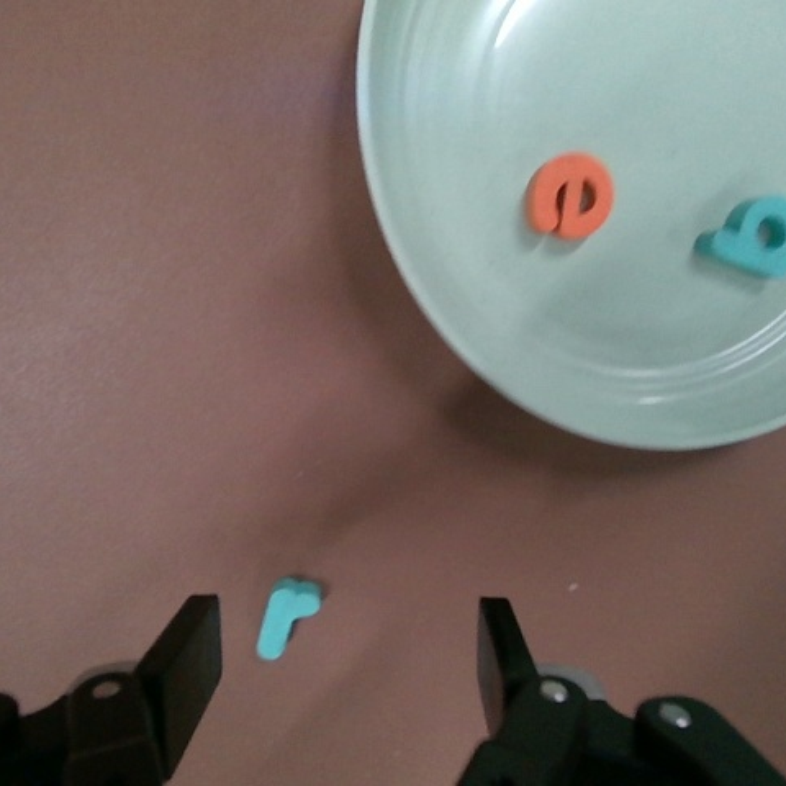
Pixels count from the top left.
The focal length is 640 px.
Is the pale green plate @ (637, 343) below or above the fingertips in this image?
Above.
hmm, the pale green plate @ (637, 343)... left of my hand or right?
Right.
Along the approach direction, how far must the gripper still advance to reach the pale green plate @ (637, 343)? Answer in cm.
5.1 cm.
